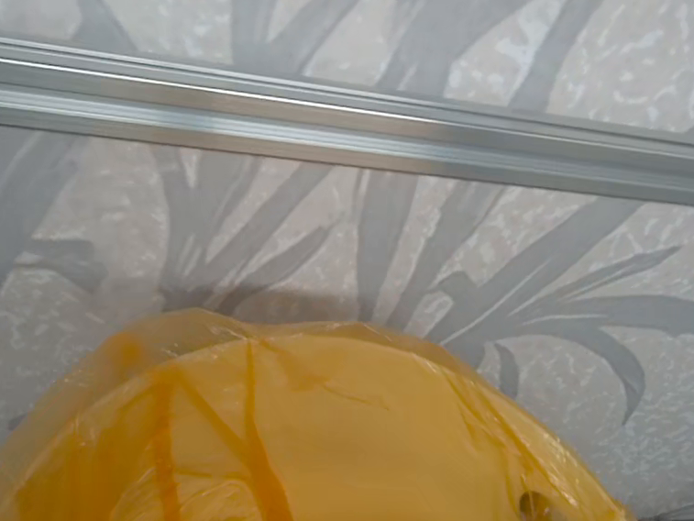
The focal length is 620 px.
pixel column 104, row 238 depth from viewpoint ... 36.9 centimeters.
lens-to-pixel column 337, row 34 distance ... 32.4 centimeters.
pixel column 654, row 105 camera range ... 37.7 centimeters.
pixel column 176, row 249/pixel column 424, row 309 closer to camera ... Pixel column 176, row 249.
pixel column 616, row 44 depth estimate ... 35.2 centimeters.
